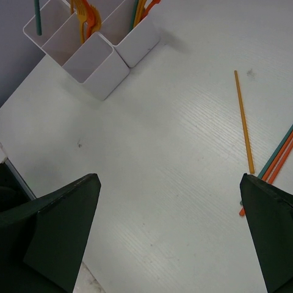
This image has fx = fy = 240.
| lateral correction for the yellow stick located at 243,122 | 4.8 in to the right |
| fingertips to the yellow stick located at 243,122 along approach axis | 8.1 in |
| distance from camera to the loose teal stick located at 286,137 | 14.3 in |
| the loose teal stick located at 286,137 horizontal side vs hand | right |
